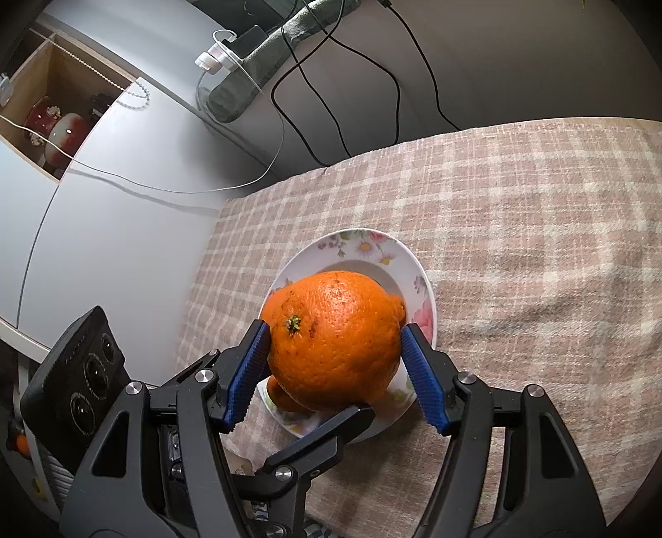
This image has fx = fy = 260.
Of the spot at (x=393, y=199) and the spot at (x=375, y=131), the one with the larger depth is the spot at (x=375, y=131).
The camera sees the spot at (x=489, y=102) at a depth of 27.7 centimeters.
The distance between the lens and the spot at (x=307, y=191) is 34.6 centimeters.
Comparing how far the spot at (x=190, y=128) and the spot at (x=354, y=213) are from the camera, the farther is the spot at (x=190, y=128).
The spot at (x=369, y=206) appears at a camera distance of 26.2 centimeters.
